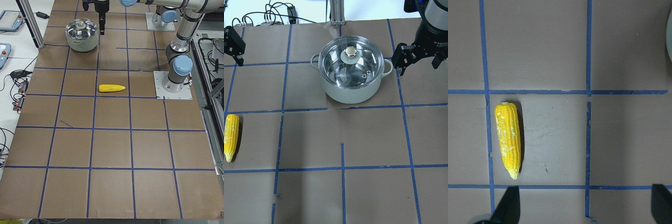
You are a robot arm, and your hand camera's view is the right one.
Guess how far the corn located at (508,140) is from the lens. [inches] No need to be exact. Around 19 inches.
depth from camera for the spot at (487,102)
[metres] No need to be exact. It's roughly 0.52 metres from the lens.
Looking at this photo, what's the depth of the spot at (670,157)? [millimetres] 520 millimetres or so.
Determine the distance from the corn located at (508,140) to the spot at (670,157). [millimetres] Just about 390 millimetres.
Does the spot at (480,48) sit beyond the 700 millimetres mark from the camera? No.
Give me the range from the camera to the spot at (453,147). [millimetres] Roughly 537 millimetres.
